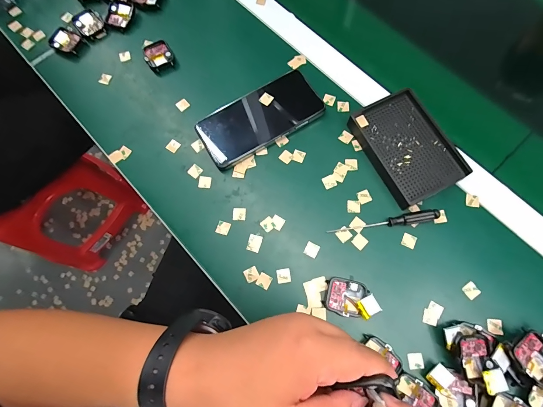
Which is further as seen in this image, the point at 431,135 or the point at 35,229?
the point at 35,229

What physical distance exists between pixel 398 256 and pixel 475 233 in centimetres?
9.8

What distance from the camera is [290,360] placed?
0.179 meters

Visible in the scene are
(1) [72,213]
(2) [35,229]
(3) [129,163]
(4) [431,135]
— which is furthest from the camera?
(1) [72,213]

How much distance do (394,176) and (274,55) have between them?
0.290 metres

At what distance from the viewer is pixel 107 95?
17.22 inches

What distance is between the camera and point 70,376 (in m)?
0.264

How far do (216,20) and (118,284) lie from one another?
0.960 m

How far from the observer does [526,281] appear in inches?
12.54

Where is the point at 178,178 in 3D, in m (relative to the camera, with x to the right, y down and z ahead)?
(-0.119, -0.033, 0.384)

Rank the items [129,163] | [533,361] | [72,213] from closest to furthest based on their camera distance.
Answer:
[533,361] < [129,163] < [72,213]

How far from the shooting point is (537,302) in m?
0.313

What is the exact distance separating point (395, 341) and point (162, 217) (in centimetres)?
30.8

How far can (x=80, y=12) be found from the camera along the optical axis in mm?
461

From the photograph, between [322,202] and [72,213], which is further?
[72,213]

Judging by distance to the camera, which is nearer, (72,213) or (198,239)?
(198,239)

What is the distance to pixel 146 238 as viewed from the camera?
1127 millimetres

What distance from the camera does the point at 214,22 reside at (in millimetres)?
467

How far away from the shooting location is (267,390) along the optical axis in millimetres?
174

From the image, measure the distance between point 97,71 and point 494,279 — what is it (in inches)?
23.36

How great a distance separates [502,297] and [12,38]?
0.757m

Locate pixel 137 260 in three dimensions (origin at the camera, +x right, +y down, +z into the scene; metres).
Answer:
(-0.493, 0.212, 1.108)

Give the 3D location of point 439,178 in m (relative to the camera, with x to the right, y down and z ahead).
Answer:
(0.203, -0.030, 0.344)
